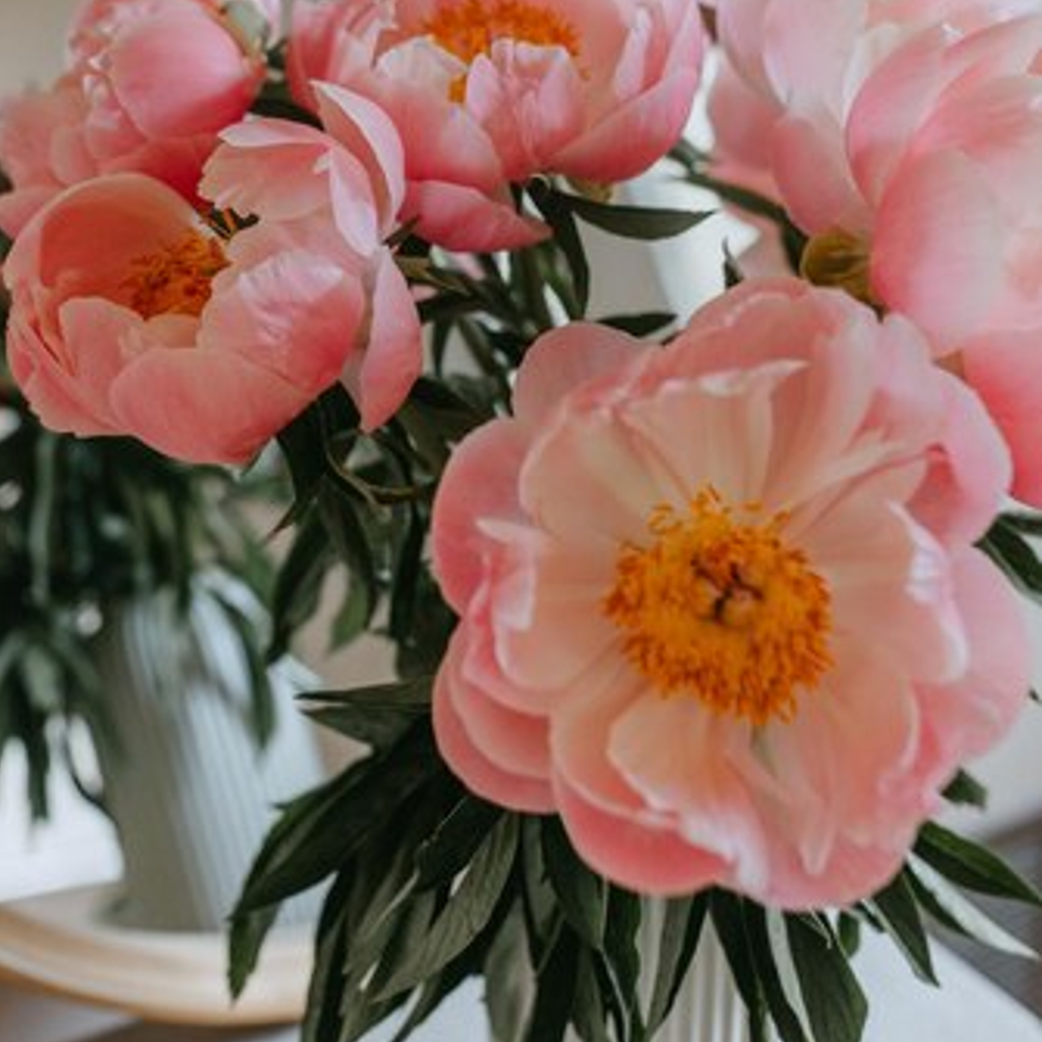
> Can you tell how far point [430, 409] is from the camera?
Around 82.8 centimetres.
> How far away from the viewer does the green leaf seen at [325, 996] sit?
Around 81.9 centimetres.
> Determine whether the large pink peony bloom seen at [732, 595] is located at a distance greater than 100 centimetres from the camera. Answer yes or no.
No.
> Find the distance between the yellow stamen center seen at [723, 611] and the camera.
Around 71.4 centimetres.
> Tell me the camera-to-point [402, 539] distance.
Around 88.9 centimetres.
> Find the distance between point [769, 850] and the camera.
Around 70.0 centimetres.
